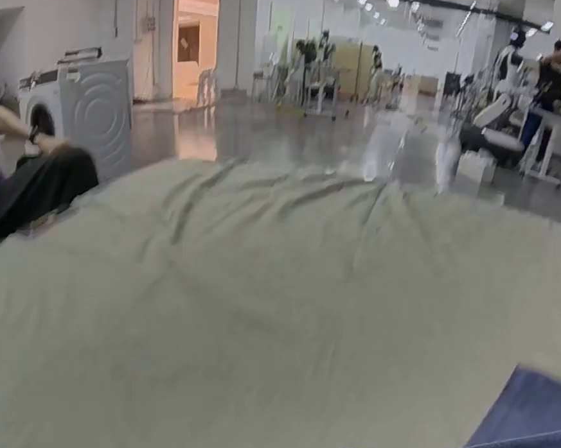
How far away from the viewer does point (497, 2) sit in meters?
5.282

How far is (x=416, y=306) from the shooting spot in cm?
45.5

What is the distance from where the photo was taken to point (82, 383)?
1.074 feet

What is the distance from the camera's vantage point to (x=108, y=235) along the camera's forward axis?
0.642 meters

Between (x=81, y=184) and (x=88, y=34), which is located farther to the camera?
(x=88, y=34)

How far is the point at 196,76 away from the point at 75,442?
25.004ft

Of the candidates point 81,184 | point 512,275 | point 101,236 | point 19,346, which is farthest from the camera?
point 81,184

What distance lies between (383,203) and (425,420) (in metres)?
0.565

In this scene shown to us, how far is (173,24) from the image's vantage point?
260.63 inches

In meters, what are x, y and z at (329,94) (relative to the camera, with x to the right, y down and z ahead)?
(0.884, -2.529, 6.808)

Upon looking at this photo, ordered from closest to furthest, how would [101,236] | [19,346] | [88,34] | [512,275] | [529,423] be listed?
[529,423] → [19,346] → [512,275] → [101,236] → [88,34]

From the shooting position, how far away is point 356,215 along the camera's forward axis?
73.0cm

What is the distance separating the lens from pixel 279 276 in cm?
51.4

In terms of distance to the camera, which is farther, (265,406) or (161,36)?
(161,36)

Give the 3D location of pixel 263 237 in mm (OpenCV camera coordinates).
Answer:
(-29, 23, 626)

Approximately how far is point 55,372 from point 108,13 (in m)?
7.924

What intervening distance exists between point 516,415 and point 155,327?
1.373 feet

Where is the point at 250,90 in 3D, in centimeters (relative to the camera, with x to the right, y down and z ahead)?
(-60.5, -254.0, 674.9)

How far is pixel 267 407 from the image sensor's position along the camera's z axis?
0.310m

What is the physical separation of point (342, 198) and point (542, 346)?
1.743 ft

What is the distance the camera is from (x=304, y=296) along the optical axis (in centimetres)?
47.4

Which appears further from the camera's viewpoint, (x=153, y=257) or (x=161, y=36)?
(x=161, y=36)

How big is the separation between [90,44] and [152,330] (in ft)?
25.449
